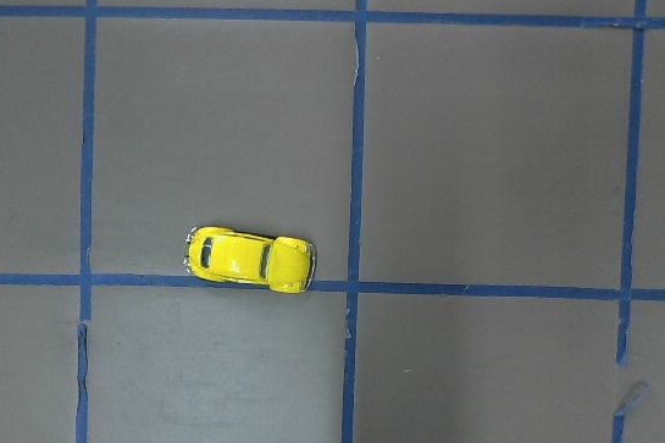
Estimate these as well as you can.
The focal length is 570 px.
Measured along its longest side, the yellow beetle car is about eleven centimetres.
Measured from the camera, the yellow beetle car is forty-seven centimetres away.
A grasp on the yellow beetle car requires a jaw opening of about four centimetres.
